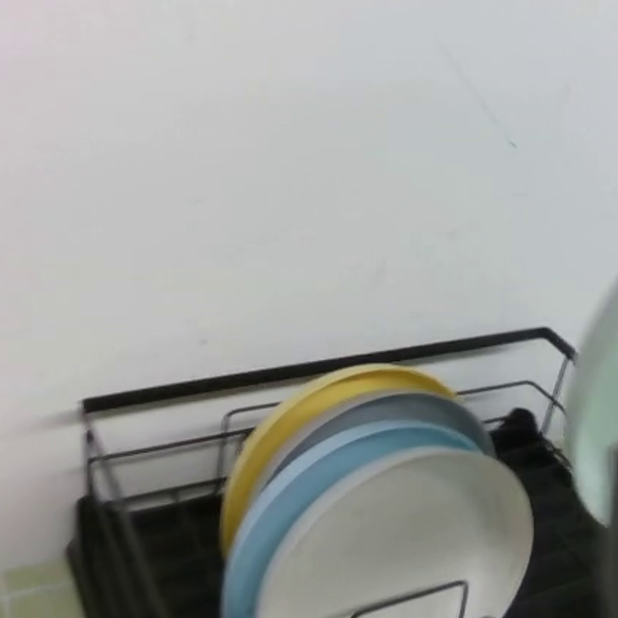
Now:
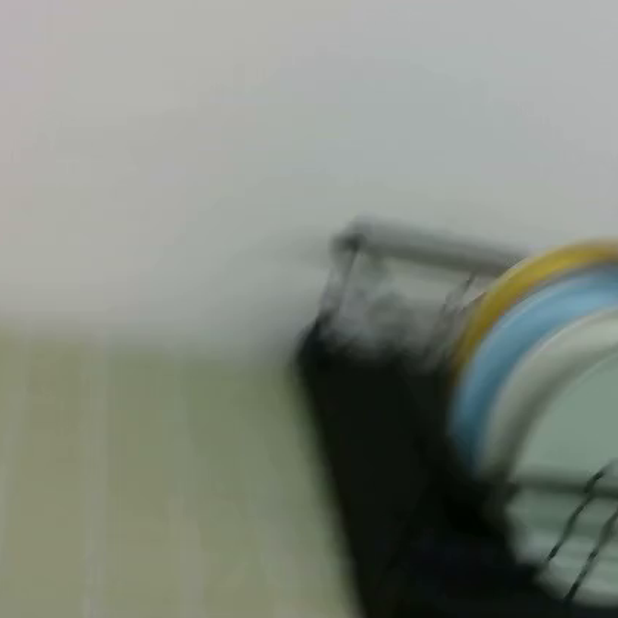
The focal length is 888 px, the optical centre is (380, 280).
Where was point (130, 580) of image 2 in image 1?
out of view
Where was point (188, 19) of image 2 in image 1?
out of view
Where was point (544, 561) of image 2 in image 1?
out of view
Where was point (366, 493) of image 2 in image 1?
out of view
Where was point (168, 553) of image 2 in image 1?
out of view
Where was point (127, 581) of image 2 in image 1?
out of view
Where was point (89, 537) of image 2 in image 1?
out of view
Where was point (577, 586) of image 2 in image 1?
out of view
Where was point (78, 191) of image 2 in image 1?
out of view
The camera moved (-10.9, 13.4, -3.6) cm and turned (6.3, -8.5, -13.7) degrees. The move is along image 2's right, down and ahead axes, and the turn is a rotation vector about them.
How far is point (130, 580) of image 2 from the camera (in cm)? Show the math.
Same point in image 1: out of view, so can't triangulate
Depth by eye ≈ 48.7 cm
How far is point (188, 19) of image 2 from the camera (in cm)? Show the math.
Same point in image 1: out of view, so can't triangulate
Depth by eye ≈ 57.5 cm
